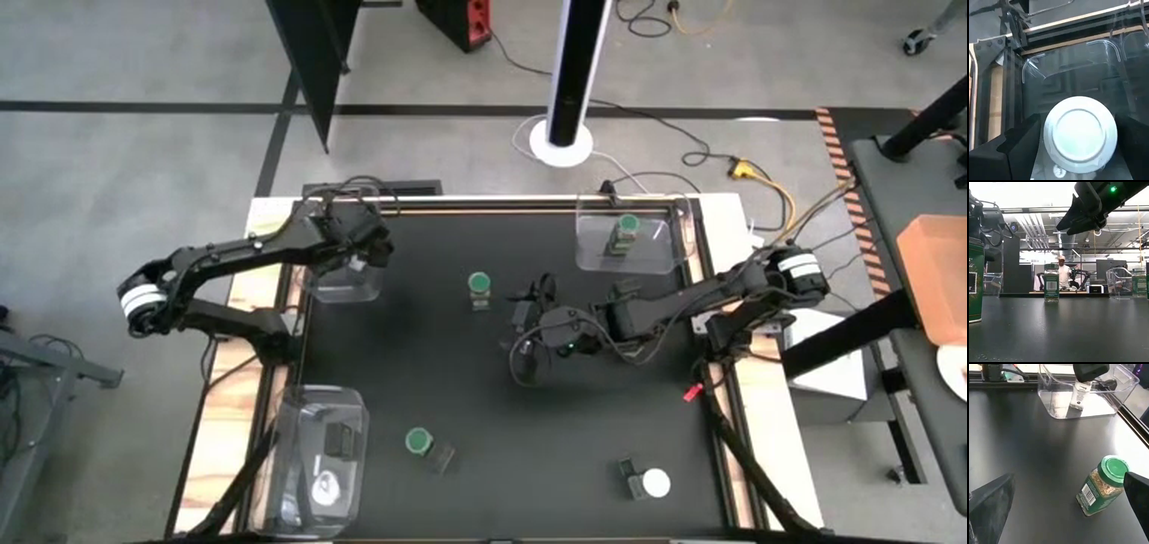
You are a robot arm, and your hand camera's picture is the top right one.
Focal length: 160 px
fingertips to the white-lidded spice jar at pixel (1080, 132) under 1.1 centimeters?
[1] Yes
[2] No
[2]
